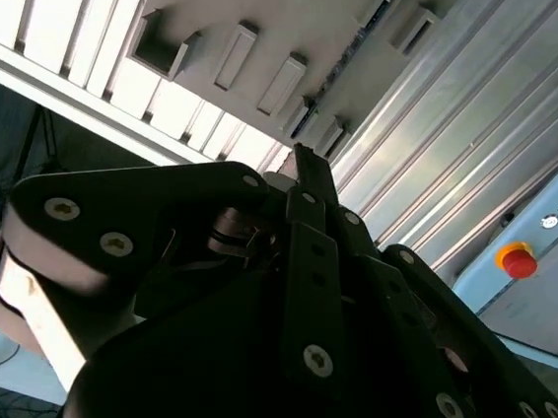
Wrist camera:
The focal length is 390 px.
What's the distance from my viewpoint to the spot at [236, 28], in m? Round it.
Around 0.30 m.

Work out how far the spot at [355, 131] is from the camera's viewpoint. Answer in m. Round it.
Around 0.36 m.

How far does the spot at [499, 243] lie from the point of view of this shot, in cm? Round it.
Around 40 cm.

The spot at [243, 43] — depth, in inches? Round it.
Around 12 in.

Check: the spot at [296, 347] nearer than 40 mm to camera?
No.

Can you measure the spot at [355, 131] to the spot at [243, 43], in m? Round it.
Around 0.13 m.

